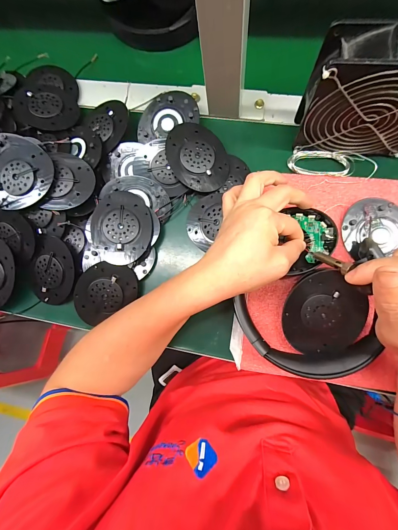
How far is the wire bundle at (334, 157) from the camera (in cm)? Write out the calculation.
Endpoints: (287, 160), (378, 166)
Physical size: about 10.8 cm
Apparent size = sqrt((378 - 287)^2 + (166 - 160)^2) = 91 px
Focal length: about 260 px
Distance = focal length * physical size / apparent size = 260 * 10.8 / 91 = 30.9 cm
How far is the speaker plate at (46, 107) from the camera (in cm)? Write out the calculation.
Endpoints: (12, 104), (80, 112)
Physical size: about 9.1 cm
Apparent size = sqrt((80 - 12)^2 + (112 - 104)^2) = 68 px
Distance = focal length * physical size / apparent size = 260 * 9.1 / 68 = 34.8 cm
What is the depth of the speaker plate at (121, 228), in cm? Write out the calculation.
Endpoints: (121, 191), (121, 265)
Physical size: about 8.8 cm
Apparent size = 265 - 191 = 74 px
Distance = focal length * physical size / apparent size = 260 * 8.8 / 74 = 30.9 cm
